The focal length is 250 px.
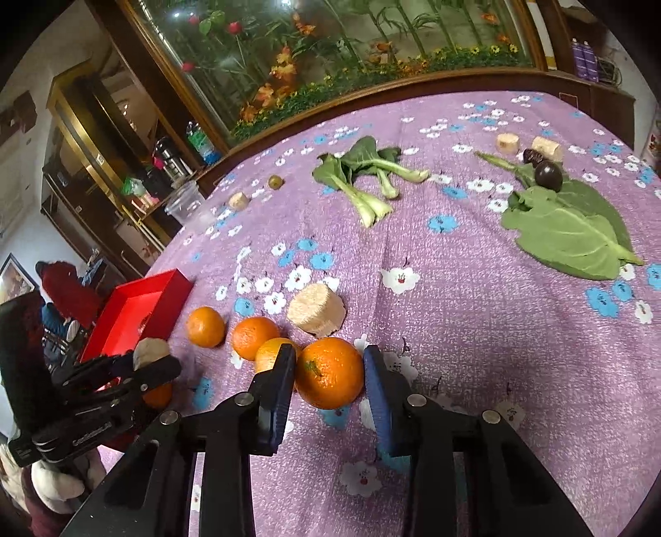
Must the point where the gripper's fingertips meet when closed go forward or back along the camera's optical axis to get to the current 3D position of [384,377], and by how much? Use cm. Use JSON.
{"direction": "back", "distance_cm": 4.1}

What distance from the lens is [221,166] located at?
51.64 inches

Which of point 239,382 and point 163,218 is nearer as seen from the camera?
point 239,382

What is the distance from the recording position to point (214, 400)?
0.166 meters

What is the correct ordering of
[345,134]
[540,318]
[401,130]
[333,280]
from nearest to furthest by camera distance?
1. [540,318]
2. [333,280]
3. [401,130]
4. [345,134]

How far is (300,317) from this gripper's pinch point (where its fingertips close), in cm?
3.3

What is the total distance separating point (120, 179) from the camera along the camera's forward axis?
4.629 feet

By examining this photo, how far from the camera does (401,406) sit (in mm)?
72

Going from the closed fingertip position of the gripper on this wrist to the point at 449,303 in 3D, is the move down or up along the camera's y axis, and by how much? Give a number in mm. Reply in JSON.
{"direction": "up", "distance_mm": 25}

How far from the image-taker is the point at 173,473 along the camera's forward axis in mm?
40

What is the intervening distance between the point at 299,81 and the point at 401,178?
1.166 meters

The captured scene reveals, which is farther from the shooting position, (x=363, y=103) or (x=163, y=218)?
(x=163, y=218)

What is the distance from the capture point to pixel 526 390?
8.8 centimetres

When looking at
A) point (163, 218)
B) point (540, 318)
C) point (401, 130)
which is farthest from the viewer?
point (163, 218)

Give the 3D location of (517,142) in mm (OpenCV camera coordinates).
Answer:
(211, -157, 187)

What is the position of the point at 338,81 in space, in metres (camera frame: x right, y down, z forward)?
(0.056, -0.981, 0.937)

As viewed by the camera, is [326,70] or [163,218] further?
[163,218]

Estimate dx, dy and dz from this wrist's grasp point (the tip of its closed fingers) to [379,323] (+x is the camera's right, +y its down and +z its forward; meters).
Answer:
(0.031, -0.013, 0.022)

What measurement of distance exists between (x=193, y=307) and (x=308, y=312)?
0.184 meters

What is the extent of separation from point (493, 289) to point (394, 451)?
0.384ft

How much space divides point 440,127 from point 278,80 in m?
1.080

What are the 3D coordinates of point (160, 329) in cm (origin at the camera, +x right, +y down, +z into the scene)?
(-19.3, 5.2, 24.5)

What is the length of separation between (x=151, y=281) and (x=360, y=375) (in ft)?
1.126

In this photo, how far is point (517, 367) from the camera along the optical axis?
97 millimetres

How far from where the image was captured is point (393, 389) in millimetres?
80

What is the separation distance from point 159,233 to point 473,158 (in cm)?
230.8

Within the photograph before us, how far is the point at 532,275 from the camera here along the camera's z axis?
0.393 feet
